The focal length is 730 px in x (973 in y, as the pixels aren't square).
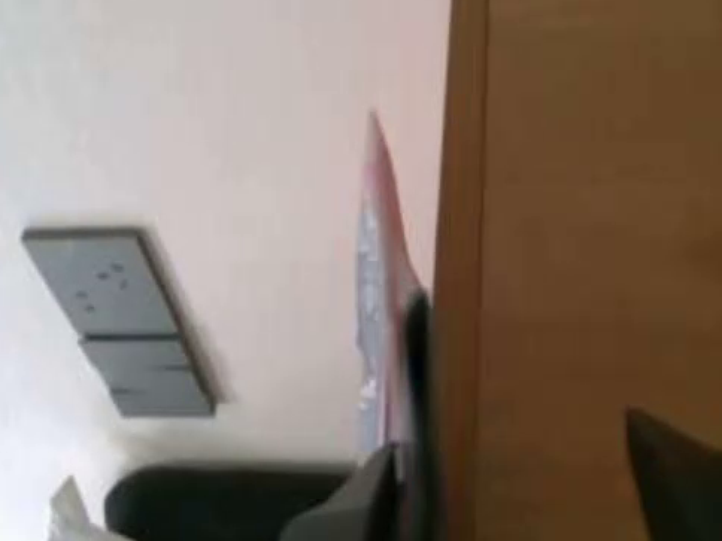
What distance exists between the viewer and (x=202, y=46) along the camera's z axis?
17.11 inches

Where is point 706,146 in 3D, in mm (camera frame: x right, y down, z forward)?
(101, -28, 202)

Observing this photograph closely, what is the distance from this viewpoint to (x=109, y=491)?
76.5 centimetres

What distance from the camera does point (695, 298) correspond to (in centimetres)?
17.7

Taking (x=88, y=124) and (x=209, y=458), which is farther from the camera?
(x=209, y=458)

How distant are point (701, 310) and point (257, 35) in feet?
1.00

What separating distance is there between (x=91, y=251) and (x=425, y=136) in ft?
0.86

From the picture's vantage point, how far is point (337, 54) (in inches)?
16.65

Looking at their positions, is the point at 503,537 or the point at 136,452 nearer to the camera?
the point at 503,537

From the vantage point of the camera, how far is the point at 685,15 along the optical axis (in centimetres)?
23.0

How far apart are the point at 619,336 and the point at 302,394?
48.1cm

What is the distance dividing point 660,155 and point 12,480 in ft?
2.53

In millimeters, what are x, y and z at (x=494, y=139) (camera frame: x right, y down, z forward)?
(40, -29, 216)

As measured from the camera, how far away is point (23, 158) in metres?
0.51

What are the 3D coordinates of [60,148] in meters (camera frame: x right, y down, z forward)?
(-0.187, -0.056, 0.500)

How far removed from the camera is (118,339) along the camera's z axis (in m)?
0.62

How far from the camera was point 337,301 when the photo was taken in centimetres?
55.7

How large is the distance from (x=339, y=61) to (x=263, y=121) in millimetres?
62

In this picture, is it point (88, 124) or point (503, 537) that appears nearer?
point (503, 537)

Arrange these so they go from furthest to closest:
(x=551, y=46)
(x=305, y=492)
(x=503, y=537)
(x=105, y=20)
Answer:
(x=305, y=492) → (x=105, y=20) → (x=551, y=46) → (x=503, y=537)

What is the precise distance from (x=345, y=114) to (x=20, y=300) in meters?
0.31

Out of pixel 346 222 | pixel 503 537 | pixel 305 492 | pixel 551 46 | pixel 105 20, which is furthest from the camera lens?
pixel 305 492

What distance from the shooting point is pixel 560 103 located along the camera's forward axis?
0.718ft
